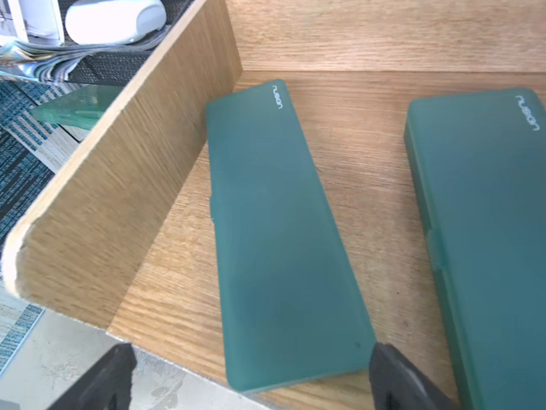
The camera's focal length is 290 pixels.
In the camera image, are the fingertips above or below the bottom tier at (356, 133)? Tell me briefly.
The fingertips appear below the bottom tier at (356, 133) in the camera image.
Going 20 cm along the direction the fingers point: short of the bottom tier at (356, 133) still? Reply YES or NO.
NO
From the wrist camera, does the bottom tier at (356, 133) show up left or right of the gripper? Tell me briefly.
Pretty sure it's right.
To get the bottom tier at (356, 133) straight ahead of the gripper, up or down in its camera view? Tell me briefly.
Camera frame says up.
